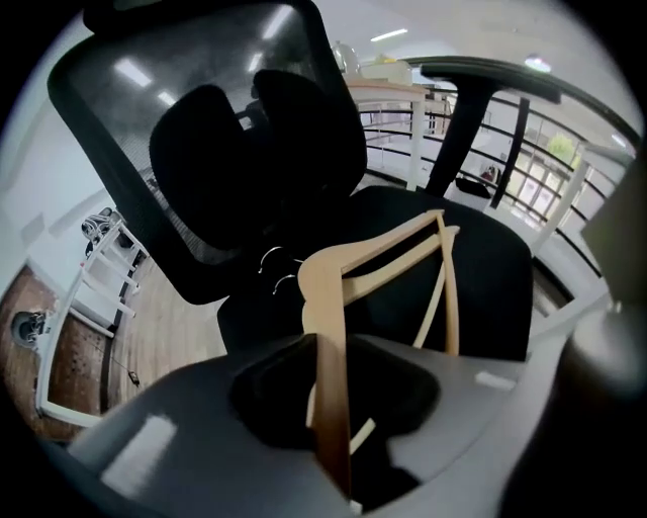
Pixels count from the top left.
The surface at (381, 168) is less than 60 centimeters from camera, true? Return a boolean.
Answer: false
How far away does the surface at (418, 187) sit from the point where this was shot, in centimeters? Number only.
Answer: 108.6
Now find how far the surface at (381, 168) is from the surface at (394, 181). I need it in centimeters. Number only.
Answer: 20.9
